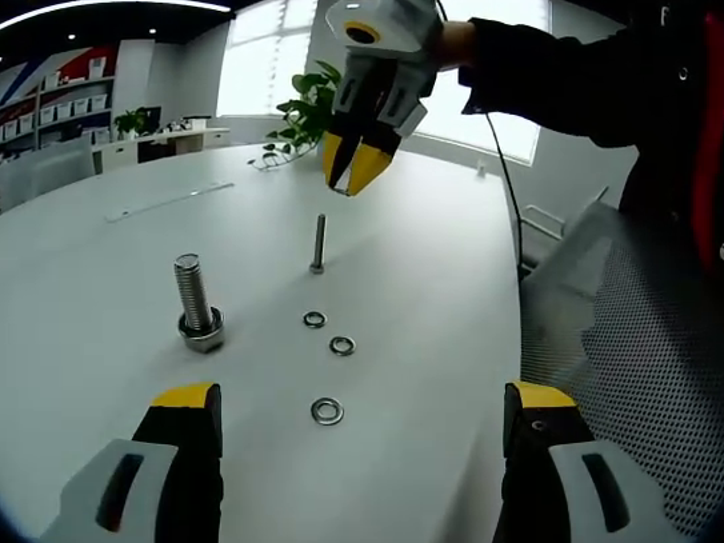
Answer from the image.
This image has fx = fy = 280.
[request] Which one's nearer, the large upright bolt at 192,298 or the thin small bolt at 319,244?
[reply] large upright bolt
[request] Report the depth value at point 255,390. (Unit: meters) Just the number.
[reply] 0.161
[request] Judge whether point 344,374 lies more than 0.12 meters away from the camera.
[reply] Yes.
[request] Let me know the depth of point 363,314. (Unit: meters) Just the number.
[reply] 0.249
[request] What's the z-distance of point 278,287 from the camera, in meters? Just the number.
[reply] 0.263
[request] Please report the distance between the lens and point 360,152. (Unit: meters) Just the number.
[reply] 0.216
